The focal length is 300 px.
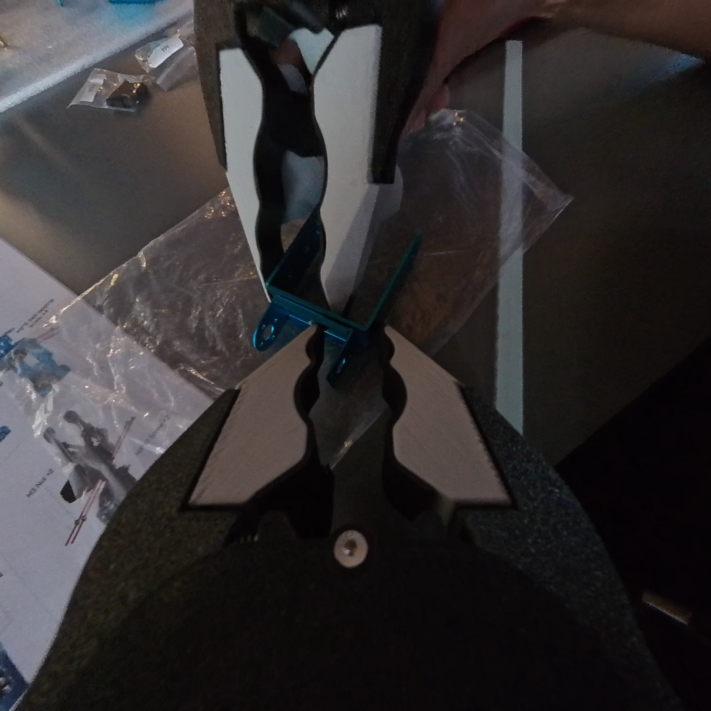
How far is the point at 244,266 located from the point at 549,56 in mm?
276

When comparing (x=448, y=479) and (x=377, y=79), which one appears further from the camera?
(x=377, y=79)

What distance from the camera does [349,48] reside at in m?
0.094

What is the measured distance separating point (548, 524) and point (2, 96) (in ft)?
1.454

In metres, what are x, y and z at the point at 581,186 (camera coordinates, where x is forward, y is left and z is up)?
(0.184, -0.139, 0.104)

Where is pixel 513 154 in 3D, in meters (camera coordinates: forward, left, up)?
(0.195, -0.103, 0.132)

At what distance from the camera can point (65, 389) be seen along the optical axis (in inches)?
6.31

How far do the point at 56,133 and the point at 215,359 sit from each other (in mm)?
239

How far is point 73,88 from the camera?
24.5cm

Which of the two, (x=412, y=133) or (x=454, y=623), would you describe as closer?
(x=454, y=623)

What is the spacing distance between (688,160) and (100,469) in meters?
0.377

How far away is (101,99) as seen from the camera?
9.17 inches

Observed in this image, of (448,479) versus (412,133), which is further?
(412,133)

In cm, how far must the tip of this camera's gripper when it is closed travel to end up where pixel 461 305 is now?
6.0

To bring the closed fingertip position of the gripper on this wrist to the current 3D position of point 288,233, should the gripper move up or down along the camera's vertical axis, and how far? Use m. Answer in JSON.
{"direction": "up", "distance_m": 0.060}

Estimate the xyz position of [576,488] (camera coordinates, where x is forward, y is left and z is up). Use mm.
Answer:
(130, -97, -58)

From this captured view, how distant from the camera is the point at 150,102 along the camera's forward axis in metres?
0.234

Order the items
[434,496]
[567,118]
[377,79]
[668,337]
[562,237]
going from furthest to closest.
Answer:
[567,118]
[562,237]
[668,337]
[377,79]
[434,496]

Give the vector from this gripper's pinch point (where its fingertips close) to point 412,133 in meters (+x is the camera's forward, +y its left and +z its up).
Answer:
(0.053, -0.039, 0.139)

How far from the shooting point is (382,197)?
114 mm

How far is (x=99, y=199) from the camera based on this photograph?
0.204m

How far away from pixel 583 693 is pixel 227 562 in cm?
5.2

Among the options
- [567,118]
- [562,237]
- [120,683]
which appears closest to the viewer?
[120,683]

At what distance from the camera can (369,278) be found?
0.171 metres

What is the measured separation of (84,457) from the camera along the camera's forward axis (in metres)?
0.148

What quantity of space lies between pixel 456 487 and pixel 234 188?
150 mm

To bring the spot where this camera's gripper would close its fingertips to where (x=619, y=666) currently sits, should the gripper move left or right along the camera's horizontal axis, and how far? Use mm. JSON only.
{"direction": "right", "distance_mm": 38}
